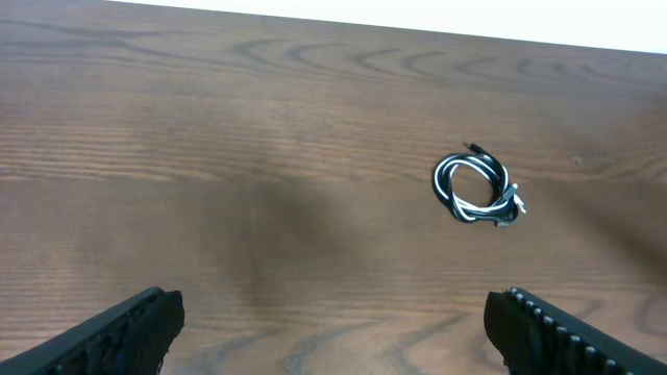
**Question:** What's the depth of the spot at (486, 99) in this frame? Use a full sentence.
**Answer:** The spot at (486, 99) sits 59.3 cm from the camera.

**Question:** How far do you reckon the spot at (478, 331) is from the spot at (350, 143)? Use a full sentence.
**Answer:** The 3D distance between the spot at (478, 331) and the spot at (350, 143) comes to 29.1 cm.

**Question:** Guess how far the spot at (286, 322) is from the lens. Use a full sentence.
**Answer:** The z-distance from the camera to the spot at (286, 322) is 35.9 cm.

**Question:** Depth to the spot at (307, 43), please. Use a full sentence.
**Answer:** The spot at (307, 43) has a depth from the camera of 58.7 cm.

